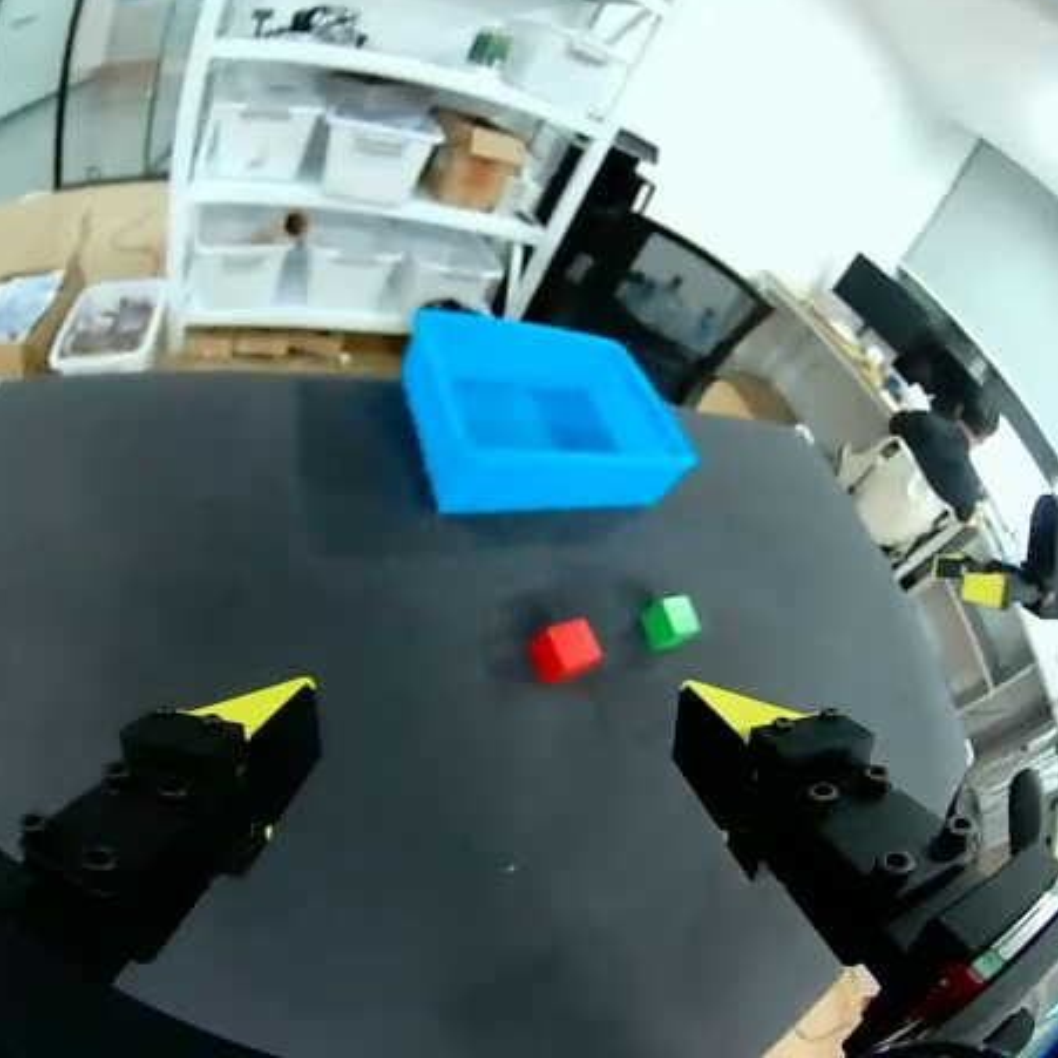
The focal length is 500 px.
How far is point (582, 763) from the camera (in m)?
0.282
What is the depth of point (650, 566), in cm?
41.4
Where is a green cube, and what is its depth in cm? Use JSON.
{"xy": [672, 622], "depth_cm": 34.5}
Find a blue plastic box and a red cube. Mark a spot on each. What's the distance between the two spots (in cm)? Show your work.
Blue plastic box: pixel (536, 418), depth ≈ 47.2 cm
Red cube: pixel (561, 648), depth ≈ 29.6 cm
Gap across the image ≈ 17.3 cm
Depth gap = 47.2 - 29.6 = 17.6 cm
Total distance = √(gap across the image² + depth gap²) = √(17.3² + 17.6²) = 24.7 cm
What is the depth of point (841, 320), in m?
2.547
